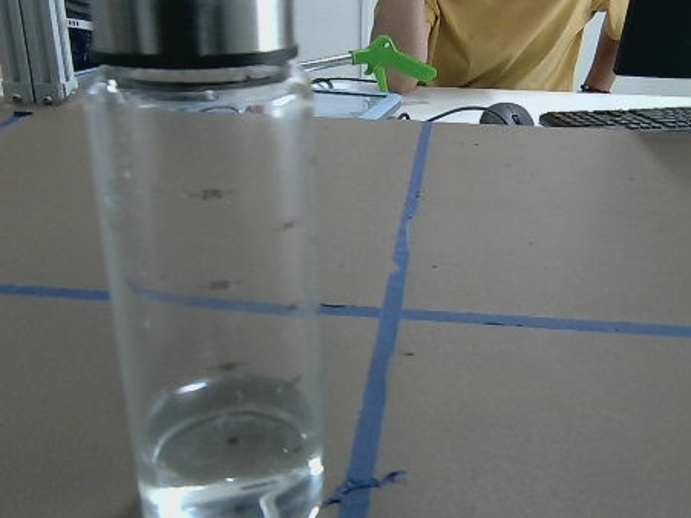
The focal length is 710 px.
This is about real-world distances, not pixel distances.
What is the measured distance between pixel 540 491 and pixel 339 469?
0.235ft

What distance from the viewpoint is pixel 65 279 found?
401mm

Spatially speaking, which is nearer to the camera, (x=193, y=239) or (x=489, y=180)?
(x=193, y=239)

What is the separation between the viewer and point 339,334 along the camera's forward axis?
345 millimetres

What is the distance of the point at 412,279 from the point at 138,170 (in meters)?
0.244

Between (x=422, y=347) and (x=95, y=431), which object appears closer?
(x=95, y=431)

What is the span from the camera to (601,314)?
0.362 meters

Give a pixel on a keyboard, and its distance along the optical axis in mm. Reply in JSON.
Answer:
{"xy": [668, 118], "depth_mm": 1073}

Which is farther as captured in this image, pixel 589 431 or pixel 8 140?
pixel 8 140

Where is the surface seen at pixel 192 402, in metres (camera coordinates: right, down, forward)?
(-0.042, 0.039, 0.199)

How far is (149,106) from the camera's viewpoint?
167 mm

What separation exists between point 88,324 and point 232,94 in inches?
8.79

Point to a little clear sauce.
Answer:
[232, 480]

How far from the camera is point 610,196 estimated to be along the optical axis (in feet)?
1.715

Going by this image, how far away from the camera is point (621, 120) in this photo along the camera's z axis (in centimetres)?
106.2

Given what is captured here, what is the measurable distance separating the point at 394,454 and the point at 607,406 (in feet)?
0.311

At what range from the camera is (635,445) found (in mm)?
271

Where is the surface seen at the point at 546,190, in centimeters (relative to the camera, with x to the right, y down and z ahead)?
(15.4, -5.2, 53.3)

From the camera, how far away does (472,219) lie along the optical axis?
0.481m
